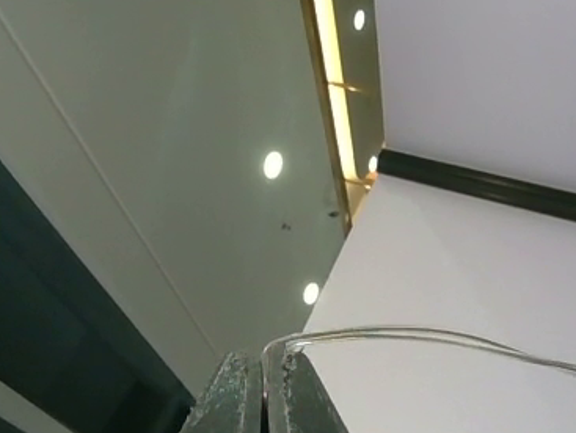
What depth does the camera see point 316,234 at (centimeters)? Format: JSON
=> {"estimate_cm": 355}
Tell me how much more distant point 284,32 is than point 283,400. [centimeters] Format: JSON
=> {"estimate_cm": 259}
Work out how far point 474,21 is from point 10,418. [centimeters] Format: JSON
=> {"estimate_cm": 170}
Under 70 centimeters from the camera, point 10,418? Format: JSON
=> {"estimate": false}
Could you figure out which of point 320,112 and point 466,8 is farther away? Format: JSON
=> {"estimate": "point 320,112"}
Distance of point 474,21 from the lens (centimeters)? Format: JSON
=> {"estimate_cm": 70}
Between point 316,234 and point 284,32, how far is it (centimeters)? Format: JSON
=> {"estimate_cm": 128}
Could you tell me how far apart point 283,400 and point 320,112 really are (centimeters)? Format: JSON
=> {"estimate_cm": 317}
